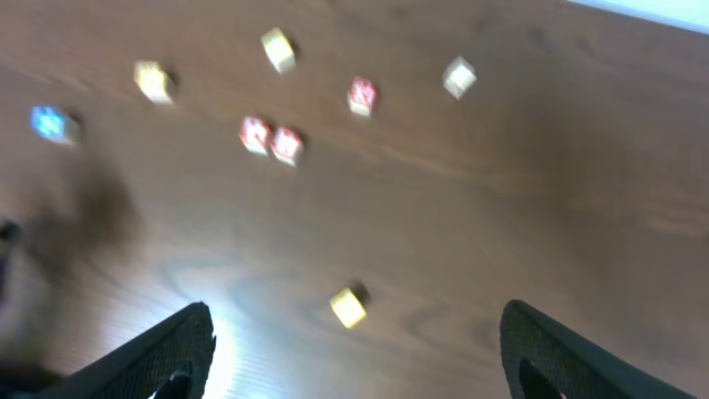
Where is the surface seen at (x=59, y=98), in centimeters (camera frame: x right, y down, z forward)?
(-42.2, -14.4, 51.4)

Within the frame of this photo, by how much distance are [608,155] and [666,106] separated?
5.19 inches

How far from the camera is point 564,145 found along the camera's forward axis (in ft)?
1.752

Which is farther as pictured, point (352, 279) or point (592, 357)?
point (352, 279)

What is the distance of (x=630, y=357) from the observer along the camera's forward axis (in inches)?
18.78

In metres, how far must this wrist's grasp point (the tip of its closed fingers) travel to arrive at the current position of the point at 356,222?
0.404

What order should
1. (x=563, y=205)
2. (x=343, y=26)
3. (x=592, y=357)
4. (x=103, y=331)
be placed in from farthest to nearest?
(x=343, y=26)
(x=563, y=205)
(x=103, y=331)
(x=592, y=357)

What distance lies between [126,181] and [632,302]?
2.360 ft

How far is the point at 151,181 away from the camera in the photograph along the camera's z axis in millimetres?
497

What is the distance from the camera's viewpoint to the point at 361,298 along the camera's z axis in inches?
18.84

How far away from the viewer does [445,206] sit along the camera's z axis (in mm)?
509

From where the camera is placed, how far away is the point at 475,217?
507 millimetres

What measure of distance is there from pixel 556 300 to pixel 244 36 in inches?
23.38

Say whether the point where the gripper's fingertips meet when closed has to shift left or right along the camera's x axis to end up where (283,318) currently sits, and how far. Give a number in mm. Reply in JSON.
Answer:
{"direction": "left", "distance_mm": 89}

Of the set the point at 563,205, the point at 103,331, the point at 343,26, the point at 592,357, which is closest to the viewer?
the point at 592,357

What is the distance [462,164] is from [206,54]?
0.415 meters

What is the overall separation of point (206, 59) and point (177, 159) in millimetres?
159

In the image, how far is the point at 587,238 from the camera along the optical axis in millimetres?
507

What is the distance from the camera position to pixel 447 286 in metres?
0.486

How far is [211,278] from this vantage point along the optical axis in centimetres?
47.5

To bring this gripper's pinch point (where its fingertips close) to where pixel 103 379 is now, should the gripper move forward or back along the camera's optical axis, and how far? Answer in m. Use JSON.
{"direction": "back", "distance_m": 0.034}

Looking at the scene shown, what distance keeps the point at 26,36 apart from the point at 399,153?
1.905 ft

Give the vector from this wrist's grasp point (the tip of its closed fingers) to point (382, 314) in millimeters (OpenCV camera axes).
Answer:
(42, 119, 381)

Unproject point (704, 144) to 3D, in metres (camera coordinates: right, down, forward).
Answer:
(0.537, -0.081, 0.543)

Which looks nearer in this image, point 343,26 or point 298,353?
point 298,353

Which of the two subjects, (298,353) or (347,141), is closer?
(298,353)

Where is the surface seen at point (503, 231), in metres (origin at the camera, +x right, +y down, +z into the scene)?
(0.214, 0.047, 0.505)
